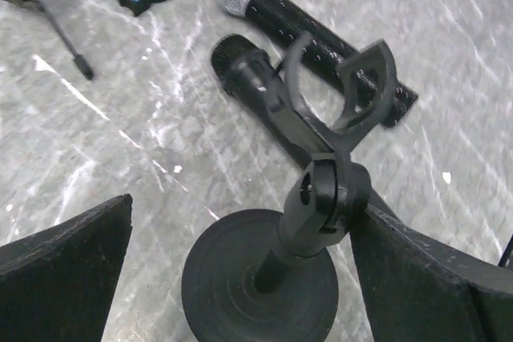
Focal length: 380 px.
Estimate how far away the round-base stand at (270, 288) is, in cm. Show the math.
Actual size ≈ 11.3 cm
Edges: (182, 288), (337, 288)
Size in the image = 337 − 182 = 155 px
Distance from the camera = focal length × actual size / size in the image = 380 × 11.3 / 155 = 27.7 cm
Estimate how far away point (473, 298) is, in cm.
6.6
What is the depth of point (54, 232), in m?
0.102
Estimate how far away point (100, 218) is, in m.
0.118
